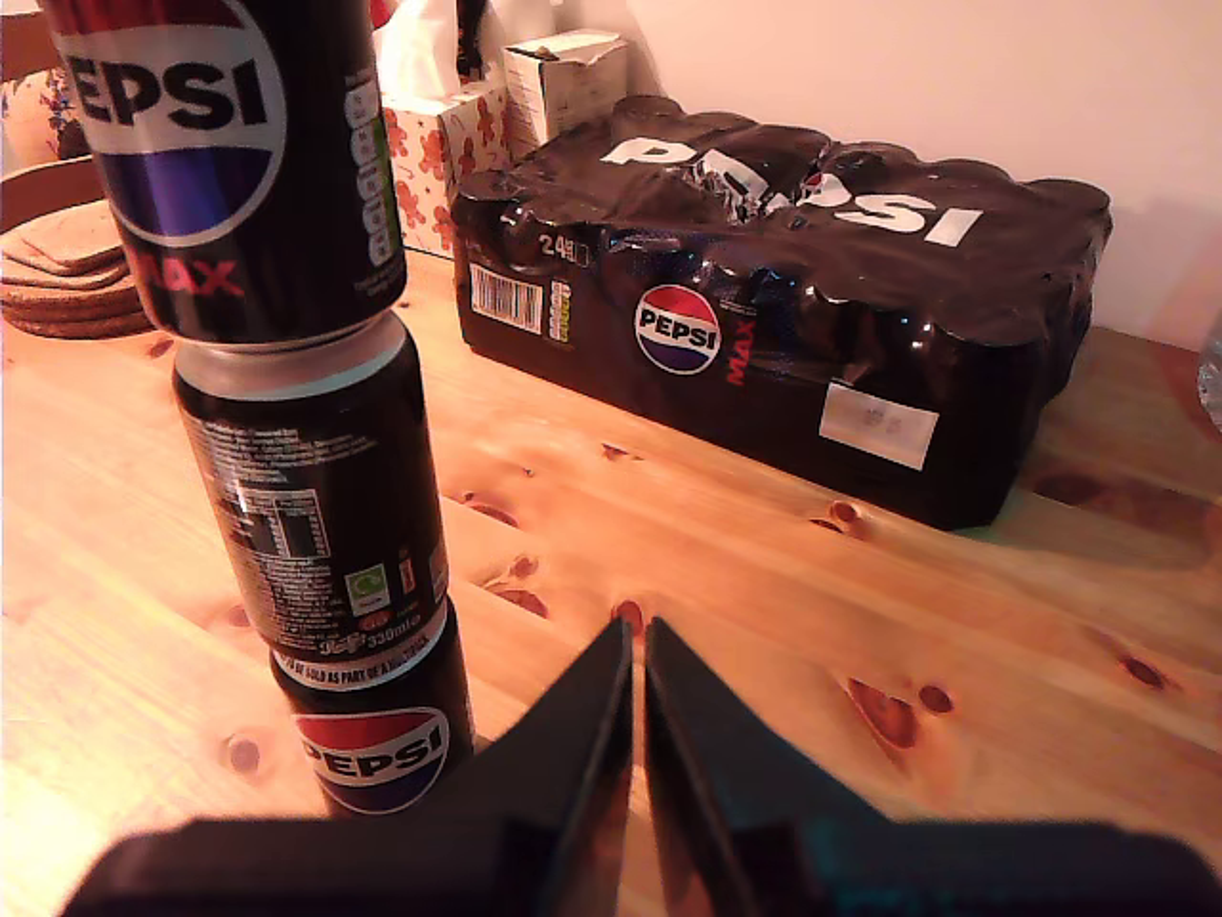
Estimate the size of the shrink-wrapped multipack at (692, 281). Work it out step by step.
Actual size ≈ 39.4 cm
Opposite edges: (454, 226), (1072, 369)
Apparent size = √((1072 - 454)² + (369 - 226)²) = 634 px
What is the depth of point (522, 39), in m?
0.74
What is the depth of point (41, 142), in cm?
111.2
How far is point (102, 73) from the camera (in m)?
0.16
